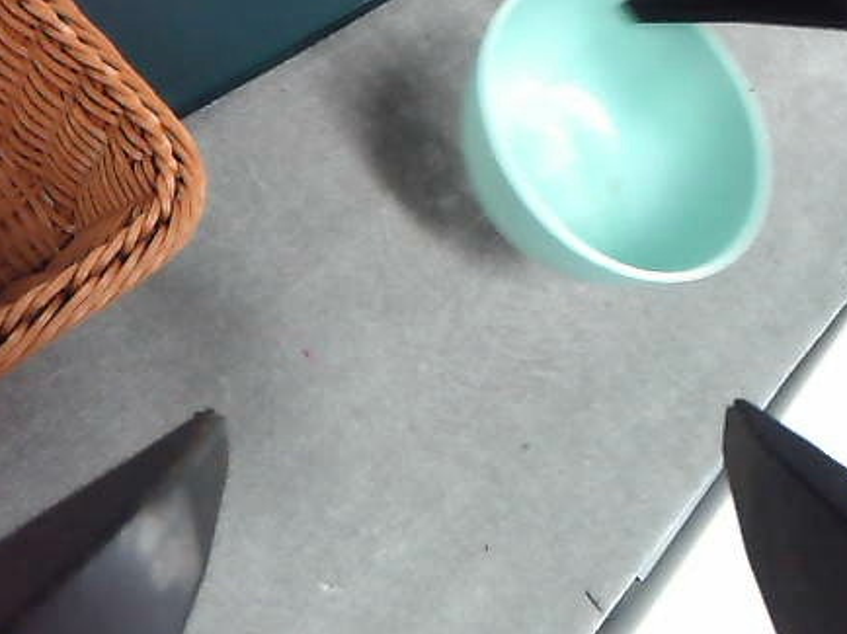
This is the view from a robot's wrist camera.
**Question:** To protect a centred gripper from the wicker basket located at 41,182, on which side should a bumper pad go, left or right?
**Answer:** left

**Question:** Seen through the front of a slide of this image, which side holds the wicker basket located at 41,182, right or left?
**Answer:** left

